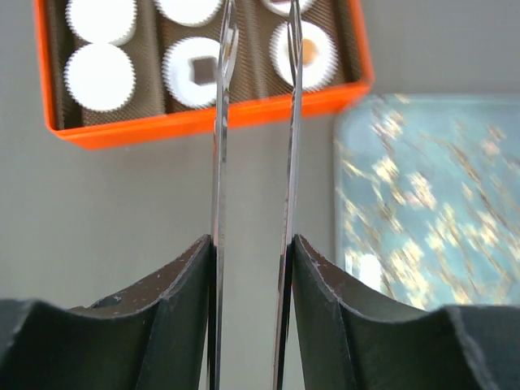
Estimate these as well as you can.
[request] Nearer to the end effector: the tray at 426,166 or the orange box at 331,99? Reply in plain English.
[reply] the orange box
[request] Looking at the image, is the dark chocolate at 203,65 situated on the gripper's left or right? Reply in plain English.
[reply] Hmm, left.
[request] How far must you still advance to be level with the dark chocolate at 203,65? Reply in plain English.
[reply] Close to 25.3cm.
